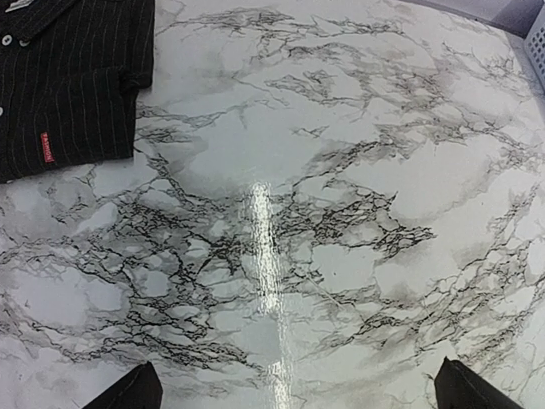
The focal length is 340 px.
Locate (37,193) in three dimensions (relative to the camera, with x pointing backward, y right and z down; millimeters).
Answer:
(-254, -212, -11)

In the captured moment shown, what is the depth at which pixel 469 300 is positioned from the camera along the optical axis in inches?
11.24

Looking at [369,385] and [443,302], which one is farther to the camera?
[443,302]

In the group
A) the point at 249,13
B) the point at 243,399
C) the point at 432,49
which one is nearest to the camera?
the point at 243,399

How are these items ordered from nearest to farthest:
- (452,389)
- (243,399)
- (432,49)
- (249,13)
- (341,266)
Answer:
1. (452,389)
2. (243,399)
3. (341,266)
4. (249,13)
5. (432,49)

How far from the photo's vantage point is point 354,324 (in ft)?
0.87

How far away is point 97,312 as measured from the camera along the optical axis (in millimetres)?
239

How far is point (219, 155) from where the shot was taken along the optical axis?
28.7cm

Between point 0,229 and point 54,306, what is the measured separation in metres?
0.09

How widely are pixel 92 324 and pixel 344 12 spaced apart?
418 millimetres

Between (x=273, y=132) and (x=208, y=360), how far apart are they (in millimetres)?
202

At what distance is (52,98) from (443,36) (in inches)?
18.08

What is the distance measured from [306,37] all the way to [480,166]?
24.1 cm

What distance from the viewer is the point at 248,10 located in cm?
33.5

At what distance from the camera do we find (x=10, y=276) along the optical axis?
0.23 metres

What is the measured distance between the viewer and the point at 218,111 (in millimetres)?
297

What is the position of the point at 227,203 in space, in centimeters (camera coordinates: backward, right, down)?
(-27.7, -3.7, -0.1)

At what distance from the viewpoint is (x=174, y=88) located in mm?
297

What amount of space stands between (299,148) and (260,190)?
53 mm

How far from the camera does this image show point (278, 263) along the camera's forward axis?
0.27 metres

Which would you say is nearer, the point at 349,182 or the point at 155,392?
the point at 155,392

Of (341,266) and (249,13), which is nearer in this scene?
(341,266)

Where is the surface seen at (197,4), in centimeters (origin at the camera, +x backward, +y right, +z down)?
(-32.8, -8.7, -22.4)
